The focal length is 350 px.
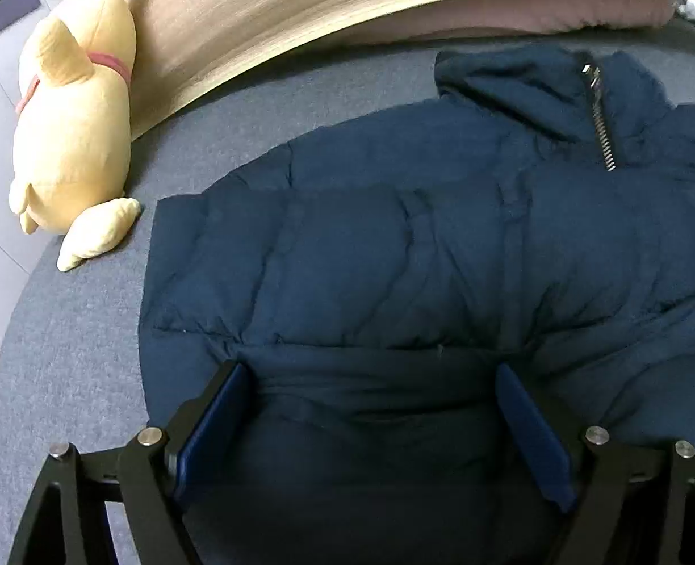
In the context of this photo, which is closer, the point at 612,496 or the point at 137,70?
the point at 612,496

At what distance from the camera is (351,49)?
0.36 metres

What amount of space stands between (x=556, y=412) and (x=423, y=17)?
1.472 ft

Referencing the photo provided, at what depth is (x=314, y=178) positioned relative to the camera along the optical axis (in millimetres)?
173

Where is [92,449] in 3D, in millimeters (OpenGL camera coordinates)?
(-151, -99, -146)

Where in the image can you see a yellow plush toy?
(79, 120)

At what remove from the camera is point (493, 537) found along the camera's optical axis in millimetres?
78

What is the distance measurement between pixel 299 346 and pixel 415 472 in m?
0.06

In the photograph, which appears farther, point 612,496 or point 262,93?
point 262,93

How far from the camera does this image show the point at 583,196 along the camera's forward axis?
0.410 ft

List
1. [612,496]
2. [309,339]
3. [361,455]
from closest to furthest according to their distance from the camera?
[612,496] → [361,455] → [309,339]

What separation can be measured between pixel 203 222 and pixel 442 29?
0.39m

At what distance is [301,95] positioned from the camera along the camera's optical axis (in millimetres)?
308

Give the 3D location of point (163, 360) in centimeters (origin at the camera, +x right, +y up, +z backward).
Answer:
(-7.8, -3.4, -13.1)

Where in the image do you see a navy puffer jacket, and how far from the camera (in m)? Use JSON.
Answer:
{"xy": [425, 250], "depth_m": 0.132}

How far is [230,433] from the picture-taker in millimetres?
99

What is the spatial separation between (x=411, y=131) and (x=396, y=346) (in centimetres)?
12.2

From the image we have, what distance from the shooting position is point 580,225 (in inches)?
4.68

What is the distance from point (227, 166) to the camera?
26.2cm
